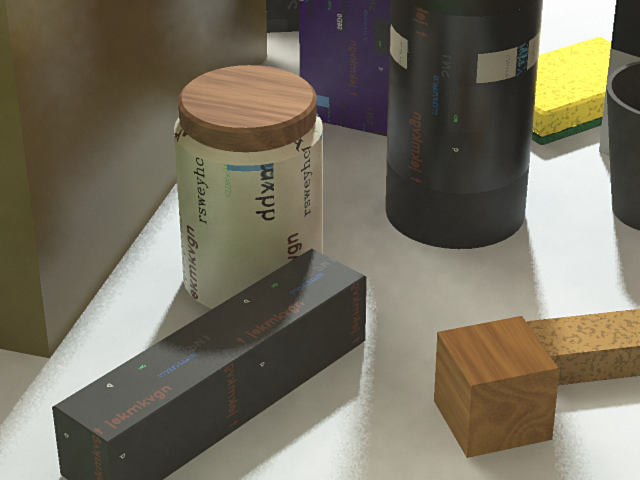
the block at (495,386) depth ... 0.761 m
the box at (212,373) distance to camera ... 0.767 m
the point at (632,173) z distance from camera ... 0.933 m
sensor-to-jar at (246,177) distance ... 0.823 m
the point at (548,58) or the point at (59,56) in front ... the point at (59,56)
